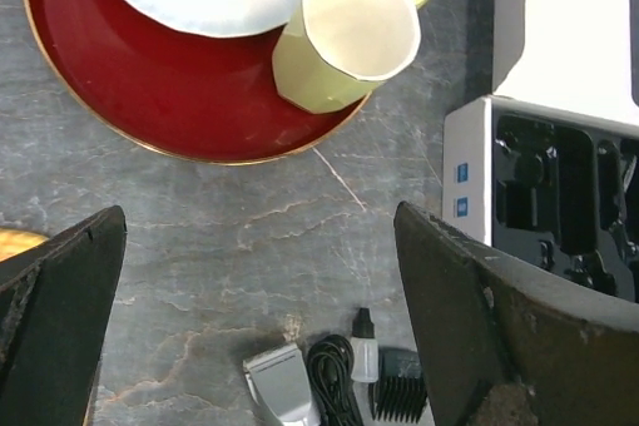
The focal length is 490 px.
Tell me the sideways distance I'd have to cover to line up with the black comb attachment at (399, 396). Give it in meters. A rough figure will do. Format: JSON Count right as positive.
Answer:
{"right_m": 0.11}
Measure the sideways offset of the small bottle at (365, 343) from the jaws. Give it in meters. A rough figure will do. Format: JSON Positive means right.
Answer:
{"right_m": 0.08}
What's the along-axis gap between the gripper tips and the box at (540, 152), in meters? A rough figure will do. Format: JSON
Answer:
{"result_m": 0.20}
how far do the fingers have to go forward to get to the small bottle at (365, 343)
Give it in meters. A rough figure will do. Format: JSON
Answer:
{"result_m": 0.05}
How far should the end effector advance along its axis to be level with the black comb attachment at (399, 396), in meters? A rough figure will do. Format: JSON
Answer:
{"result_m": 0.02}
